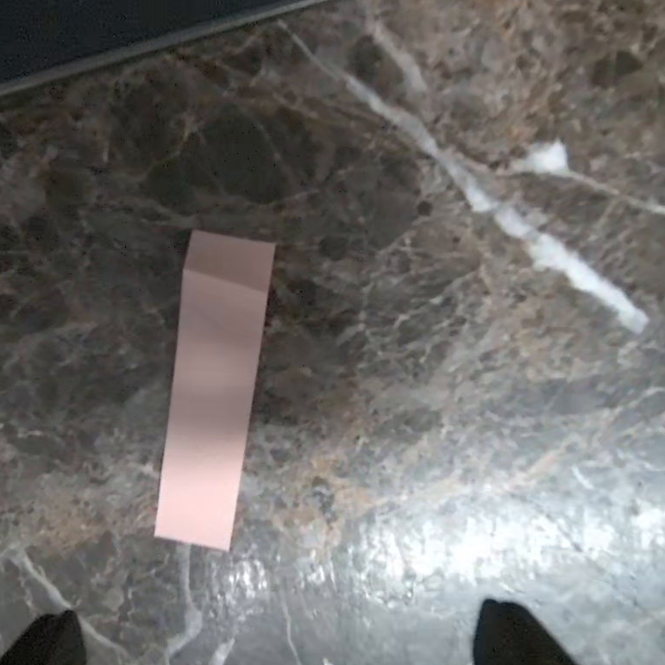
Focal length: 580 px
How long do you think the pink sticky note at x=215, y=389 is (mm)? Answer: around 72 millimeters
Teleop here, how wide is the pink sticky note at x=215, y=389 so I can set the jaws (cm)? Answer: Something like 2.0 centimeters.
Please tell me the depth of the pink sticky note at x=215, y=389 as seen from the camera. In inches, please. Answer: Around 5.5 inches.
